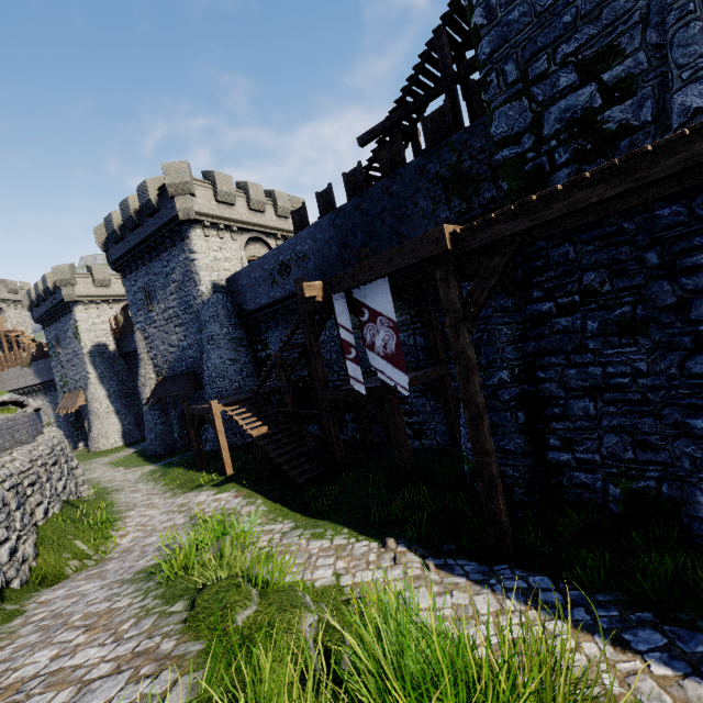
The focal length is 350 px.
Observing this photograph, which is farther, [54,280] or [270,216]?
[54,280]

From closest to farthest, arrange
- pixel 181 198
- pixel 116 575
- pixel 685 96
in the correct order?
pixel 685 96
pixel 116 575
pixel 181 198

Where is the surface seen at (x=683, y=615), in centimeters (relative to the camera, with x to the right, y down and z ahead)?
(430, 342, 455)

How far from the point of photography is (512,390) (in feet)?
24.8

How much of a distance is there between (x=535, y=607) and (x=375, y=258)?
6479mm

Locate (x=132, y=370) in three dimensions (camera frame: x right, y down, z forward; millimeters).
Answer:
(-21606, 1895, 34656)

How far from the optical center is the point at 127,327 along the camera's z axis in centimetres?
3238

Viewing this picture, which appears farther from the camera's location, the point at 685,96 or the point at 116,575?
the point at 116,575

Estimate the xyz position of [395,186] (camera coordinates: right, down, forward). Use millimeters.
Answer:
(1581, -5875, 12492)

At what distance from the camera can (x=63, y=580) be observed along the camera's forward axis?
338 inches

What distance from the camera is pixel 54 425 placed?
1673 inches

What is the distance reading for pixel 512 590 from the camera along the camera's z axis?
5496mm

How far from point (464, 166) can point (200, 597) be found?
1198 centimetres

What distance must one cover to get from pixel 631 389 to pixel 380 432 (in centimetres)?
1055

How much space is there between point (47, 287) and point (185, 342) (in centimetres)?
2057

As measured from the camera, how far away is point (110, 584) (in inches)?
254

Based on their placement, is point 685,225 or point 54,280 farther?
point 54,280

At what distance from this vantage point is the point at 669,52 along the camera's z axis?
223 inches

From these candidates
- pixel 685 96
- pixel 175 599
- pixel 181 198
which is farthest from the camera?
pixel 181 198

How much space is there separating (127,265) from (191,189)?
9.00m

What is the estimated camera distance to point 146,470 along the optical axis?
20516 mm

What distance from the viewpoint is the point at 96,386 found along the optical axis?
32594mm

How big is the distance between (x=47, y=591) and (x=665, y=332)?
516 inches
